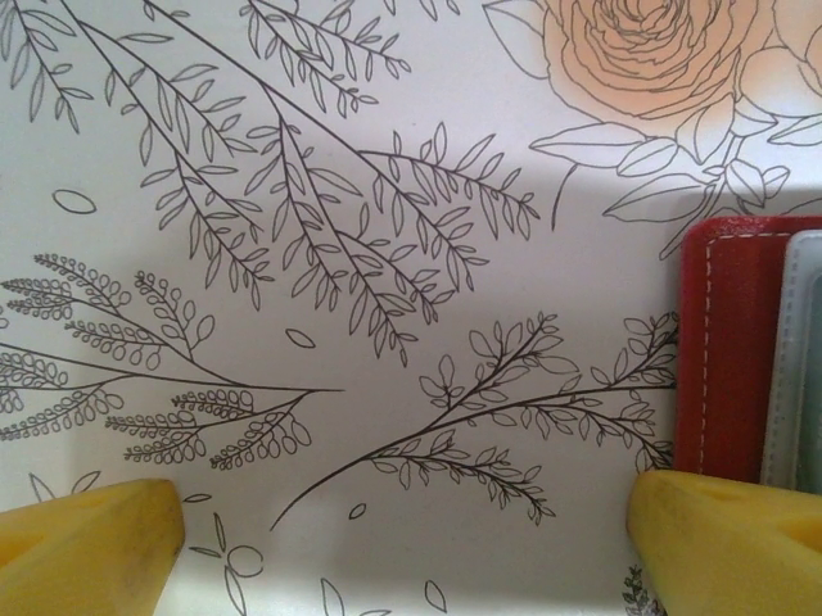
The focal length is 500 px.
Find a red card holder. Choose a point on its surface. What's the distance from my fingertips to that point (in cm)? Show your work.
Where the fingertips would meet: pixel (425, 491), depth ≈ 9.4 cm
Red card holder: pixel (732, 256), depth ≈ 8.4 cm
Forward = object depth − fingertip depth = 8.4 − 9.4 = -1.0 cm
Right of the fingertips ≈ 5.2 cm
Down from the fingertips ≈ -4.3 cm
Distance = √(forward² + right² + down²) = √((-1.0)² + 5.2² + (-4.3)²) = 6.8 cm
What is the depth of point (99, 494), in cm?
7.7
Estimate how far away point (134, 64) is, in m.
0.09
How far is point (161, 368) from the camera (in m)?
0.09
